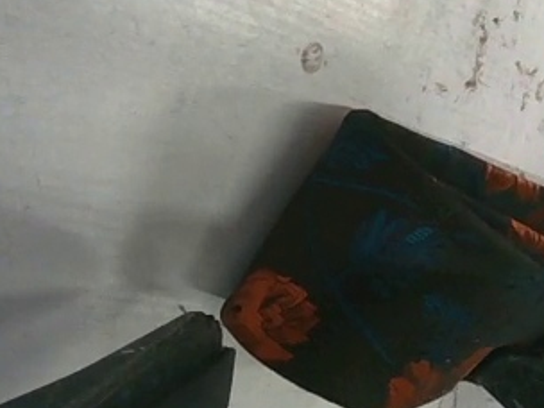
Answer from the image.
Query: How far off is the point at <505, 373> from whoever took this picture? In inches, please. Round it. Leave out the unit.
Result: 8
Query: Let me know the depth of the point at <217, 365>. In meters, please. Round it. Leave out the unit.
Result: 0.15
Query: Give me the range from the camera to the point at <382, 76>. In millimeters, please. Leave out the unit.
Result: 192
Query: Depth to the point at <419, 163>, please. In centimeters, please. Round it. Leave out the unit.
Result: 20
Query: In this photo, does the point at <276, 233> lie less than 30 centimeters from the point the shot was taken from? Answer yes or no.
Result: Yes.
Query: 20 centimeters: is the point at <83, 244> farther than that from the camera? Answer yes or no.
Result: No.
